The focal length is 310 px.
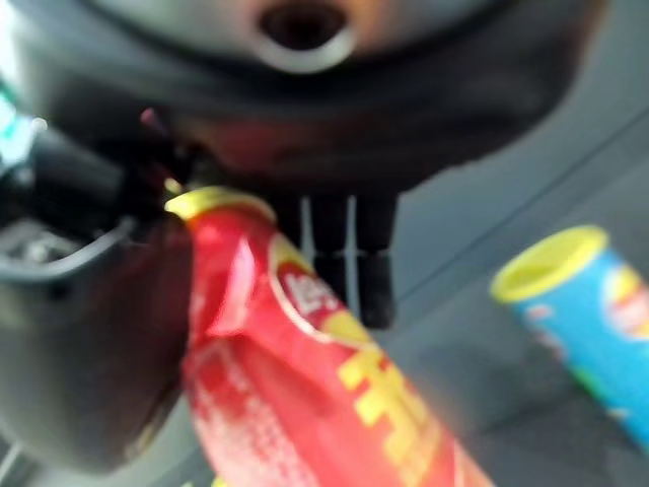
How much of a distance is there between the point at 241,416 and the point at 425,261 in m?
0.37

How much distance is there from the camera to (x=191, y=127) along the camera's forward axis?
5.2 cm

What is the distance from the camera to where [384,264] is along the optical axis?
0.407 feet

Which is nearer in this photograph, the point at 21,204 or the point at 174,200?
the point at 21,204

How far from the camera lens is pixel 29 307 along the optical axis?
0.05 metres

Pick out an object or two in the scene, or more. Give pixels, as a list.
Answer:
- blue can (588, 303)

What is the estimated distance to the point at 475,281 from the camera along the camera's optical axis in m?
0.38

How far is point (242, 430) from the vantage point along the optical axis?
6.8 cm

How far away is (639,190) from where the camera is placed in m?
0.31

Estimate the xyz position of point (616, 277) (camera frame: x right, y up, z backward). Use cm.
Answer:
(18.9, -1.5, -19.5)

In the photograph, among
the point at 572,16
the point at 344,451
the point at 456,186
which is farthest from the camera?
the point at 456,186

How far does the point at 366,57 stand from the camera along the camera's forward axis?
4.5 cm

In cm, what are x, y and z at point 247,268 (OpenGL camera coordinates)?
(-1.8, -0.3, -7.1)

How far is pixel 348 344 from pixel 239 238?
37 mm

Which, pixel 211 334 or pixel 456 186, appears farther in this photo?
pixel 456 186

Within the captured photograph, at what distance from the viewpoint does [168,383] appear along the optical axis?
0.230ft

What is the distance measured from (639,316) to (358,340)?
22.5 cm

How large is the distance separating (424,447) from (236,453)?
0.04m
